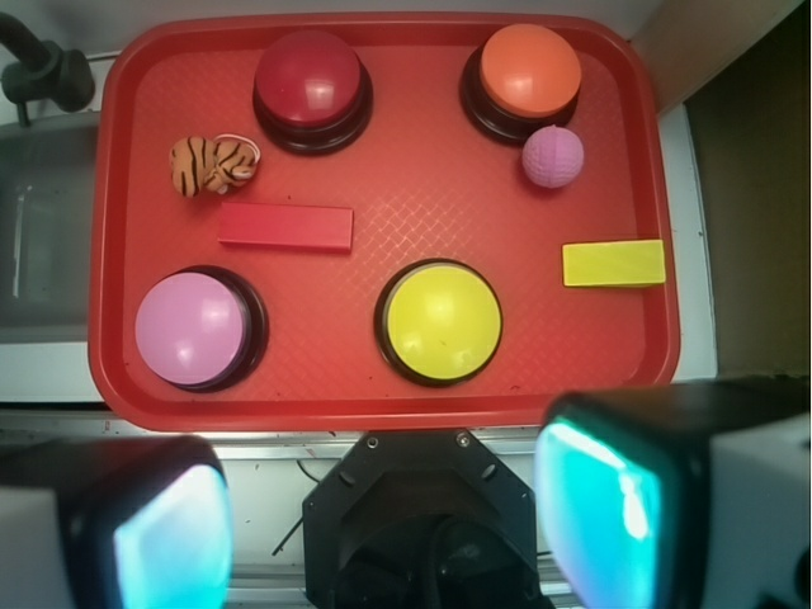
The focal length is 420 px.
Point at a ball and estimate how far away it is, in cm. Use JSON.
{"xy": [552, 157], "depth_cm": 27.8}
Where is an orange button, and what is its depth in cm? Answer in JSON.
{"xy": [528, 75], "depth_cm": 27.9}
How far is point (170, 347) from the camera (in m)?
0.268
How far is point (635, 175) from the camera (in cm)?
30.9
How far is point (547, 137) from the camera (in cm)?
28.0
